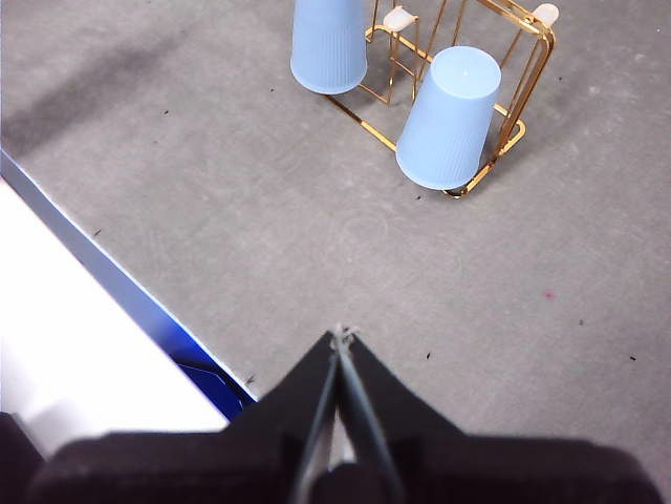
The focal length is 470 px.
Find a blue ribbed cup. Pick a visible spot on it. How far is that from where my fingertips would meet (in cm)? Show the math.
Where the fingertips would meet: at (347, 364), depth ≈ 12.3 cm
Blue ribbed cup: at (441, 142), depth ≈ 40.5 cm
Forward = object depth − fingertip depth = 40.5 − 12.3 = 28.2 cm
Right of the fingertips ≈ 8.3 cm
Down from the fingertips ≈ -12.2 cm
Distance = √(forward² + right² + down²) = √(28.2² + 8.3² + (-12.2)²) = 31.8 cm
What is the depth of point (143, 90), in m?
0.544
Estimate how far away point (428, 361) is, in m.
0.431
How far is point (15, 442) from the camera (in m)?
0.400
